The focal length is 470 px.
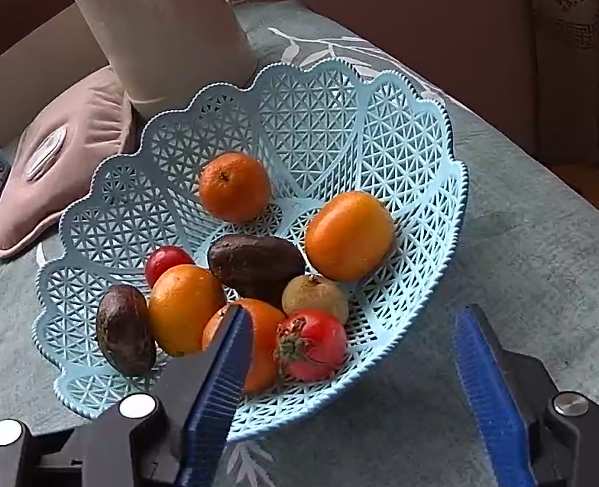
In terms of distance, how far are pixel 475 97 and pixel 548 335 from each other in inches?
30.76

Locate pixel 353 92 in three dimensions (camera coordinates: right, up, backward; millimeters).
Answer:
(28, 81, -242)

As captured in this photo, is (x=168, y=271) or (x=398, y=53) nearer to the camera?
(x=168, y=271)

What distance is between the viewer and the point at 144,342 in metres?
0.190

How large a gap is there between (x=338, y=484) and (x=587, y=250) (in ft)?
0.461

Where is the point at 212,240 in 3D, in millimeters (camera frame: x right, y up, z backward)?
(-51, 1, -273)

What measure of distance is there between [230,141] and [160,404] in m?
0.224

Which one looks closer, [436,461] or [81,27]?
[436,461]

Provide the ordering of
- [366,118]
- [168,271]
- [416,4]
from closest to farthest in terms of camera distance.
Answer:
[168,271] < [366,118] < [416,4]

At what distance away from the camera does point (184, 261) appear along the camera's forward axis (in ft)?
0.784

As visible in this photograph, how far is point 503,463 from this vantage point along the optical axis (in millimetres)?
74

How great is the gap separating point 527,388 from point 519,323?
0.102 m

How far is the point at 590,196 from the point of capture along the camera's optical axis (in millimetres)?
834

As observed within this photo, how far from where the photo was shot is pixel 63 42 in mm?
528

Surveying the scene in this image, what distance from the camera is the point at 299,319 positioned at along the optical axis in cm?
16.8

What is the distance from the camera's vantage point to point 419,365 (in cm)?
18.0

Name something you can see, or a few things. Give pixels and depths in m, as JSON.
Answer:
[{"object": "red tomato", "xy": [311, 345], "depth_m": 0.164}, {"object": "pale greenish fruit", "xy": [315, 297], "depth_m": 0.190}, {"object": "basket", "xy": [400, 124], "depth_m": 0.221}]

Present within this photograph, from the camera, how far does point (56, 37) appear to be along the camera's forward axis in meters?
0.521
